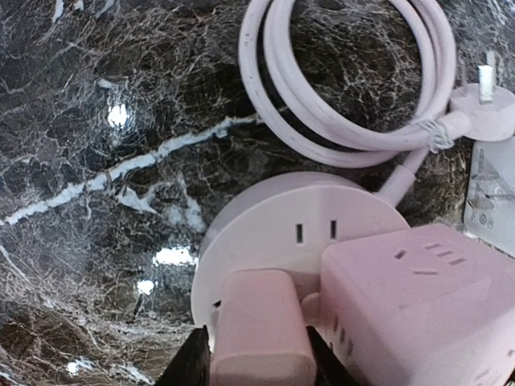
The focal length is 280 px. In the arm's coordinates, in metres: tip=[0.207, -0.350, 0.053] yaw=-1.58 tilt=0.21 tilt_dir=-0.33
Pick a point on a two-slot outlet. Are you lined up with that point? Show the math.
Two-slot outlet: at (333, 224)
Where the gripper would land: (251, 284)
Error right in the picture ≈ 0.028 m
Error up in the picture ≈ 0.041 m
Picture right, in the arm's axes = (cos(yaw), sin(yaw)) = (cos(-1.58), sin(-1.58)) = (-0.009, -1.000)
Picture up, in the arm's axes = (-sin(yaw), cos(yaw)) = (1.000, -0.009)
Move = error right × picture right + error up × picture up = 0.028 × (-0.009, -1.000) + 0.041 × (1.000, -0.009) = (0.041, -0.028) m
New position = tip + move = (0.207, -0.350) + (0.041, -0.028) = (0.248, -0.378) m
Distance to move = √(0.041² + (-0.028)²) = 0.050 m
Lined up (within 0.02 m)? 0.050 ≥ 0.02, so no
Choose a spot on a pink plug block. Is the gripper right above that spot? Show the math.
Pink plug block: at (263, 347)
Where the gripper would land: (251, 284)
Error right in the picture ≈ -0.001 m
Error up in the picture ≈ 0.024 m (measured in the arm's xy plane; from this camera angle, the point appears below the landing spot)
Picture right, in the arm's axes = (cos(yaw), sin(yaw)) = (cos(-1.58), sin(-1.58)) = (-0.009, -1.000)
Picture up, in the arm's axes = (-sin(yaw), cos(yaw)) = (1.000, -0.009)
Move = error right × picture right + error up × picture up = -0.001 × (-0.009, -1.000) + 0.024 × (1.000, -0.009) = (0.024, 0.001) m
New position = tip + move = (0.207, -0.350) + (0.024, 0.001) = (0.231, -0.349) m
Distance to move = √(0.024² + 0.001²) = 0.024 m
Lined up (within 0.02 m)? 0.024 ≥ 0.02, so no
